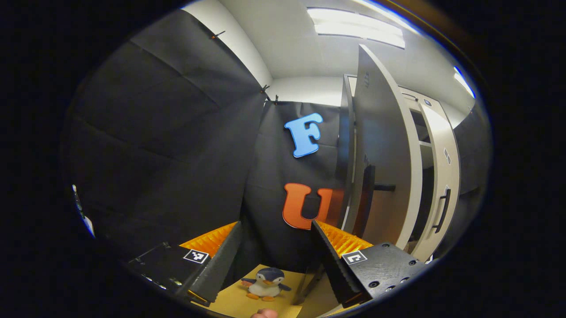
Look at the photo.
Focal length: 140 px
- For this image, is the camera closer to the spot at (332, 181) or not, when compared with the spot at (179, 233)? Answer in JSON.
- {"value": false}
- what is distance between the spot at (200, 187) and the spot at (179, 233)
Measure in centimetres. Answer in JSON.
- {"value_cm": 23}
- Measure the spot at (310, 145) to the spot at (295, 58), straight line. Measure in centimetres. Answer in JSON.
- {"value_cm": 122}
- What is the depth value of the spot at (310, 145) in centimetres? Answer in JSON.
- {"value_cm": 86}
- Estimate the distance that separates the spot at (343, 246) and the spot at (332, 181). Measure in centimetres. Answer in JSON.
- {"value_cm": 75}
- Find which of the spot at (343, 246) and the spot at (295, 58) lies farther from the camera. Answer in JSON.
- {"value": "spot at (295, 58)"}
